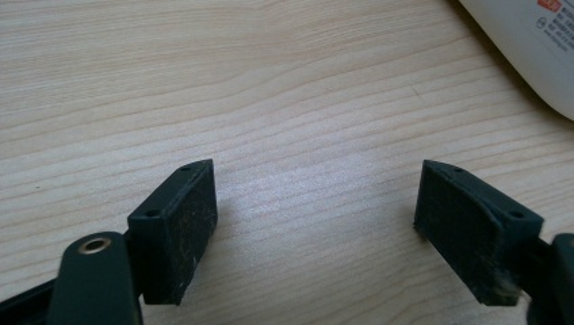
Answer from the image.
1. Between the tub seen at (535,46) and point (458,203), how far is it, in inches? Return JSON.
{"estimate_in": 4.9}
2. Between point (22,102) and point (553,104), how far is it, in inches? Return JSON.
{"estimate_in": 10.9}
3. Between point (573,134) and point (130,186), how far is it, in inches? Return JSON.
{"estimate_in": 9.2}
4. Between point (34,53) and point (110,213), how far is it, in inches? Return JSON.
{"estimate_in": 4.4}
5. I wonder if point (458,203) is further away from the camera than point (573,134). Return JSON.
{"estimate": false}
